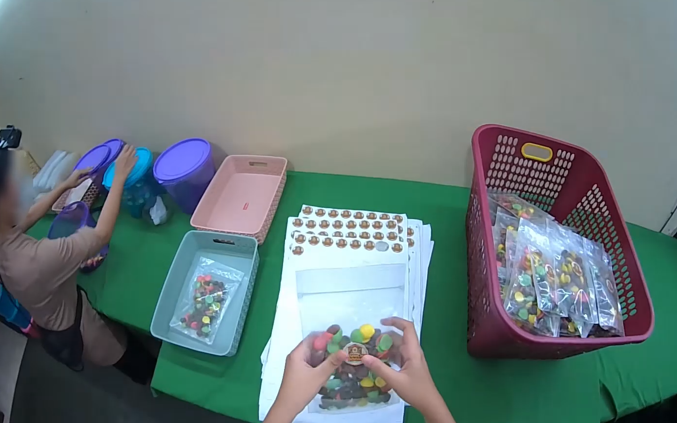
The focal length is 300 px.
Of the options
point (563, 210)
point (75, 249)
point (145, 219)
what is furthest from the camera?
point (145, 219)

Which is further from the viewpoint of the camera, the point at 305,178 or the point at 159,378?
the point at 305,178

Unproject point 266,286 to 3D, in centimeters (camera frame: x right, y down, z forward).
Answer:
(-18.6, 19.3, 74.5)

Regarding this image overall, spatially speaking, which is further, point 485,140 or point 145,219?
point 145,219

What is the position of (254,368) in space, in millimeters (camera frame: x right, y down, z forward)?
(-193, 360, 603)

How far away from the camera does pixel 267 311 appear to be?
27.60 inches

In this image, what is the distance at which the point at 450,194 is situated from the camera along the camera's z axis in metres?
0.910

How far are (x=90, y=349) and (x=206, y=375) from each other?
523mm

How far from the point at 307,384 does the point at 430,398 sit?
159 millimetres

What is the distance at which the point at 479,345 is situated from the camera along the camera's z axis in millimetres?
557

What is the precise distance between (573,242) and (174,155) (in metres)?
1.154

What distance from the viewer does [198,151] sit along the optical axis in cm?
87.5

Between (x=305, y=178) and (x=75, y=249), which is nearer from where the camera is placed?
(x=75, y=249)

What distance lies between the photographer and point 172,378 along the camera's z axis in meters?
0.565

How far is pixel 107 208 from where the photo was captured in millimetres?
662

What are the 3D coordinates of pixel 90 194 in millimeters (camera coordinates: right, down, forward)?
(-1112, -107, 1002)

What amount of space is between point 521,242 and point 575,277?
0.457 ft

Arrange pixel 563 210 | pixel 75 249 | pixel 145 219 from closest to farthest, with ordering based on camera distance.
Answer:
pixel 75 249, pixel 563 210, pixel 145 219

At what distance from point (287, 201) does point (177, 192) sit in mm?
457

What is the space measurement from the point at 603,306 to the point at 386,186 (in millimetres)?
714

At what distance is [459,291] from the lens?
0.724 metres

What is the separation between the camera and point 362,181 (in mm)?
938

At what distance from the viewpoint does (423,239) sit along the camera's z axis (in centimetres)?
84.0
